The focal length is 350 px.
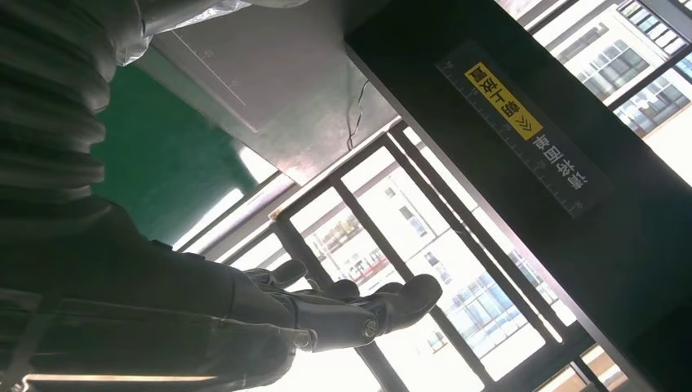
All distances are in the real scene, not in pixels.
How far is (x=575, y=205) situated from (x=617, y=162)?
5.7cm

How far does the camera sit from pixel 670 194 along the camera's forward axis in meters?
0.319

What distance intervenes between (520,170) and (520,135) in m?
0.035

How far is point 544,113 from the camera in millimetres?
343

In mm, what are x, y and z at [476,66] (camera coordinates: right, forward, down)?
(136, 360, -138)

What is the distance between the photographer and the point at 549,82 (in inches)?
13.65

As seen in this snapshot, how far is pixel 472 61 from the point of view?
361 mm

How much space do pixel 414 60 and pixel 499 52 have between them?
86mm

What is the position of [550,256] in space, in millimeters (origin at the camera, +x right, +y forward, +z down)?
(191, 323, 52)

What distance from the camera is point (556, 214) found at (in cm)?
32.8

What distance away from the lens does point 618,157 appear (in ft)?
1.076

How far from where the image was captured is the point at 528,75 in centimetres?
35.0

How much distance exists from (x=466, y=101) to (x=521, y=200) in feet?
0.368

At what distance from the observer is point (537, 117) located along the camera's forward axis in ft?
1.126

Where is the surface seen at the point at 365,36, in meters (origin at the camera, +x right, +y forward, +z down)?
(0.024, 0.388, -0.183)

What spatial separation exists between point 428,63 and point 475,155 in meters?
0.110

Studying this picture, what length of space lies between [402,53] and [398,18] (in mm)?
42

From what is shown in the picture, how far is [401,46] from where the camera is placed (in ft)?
1.237
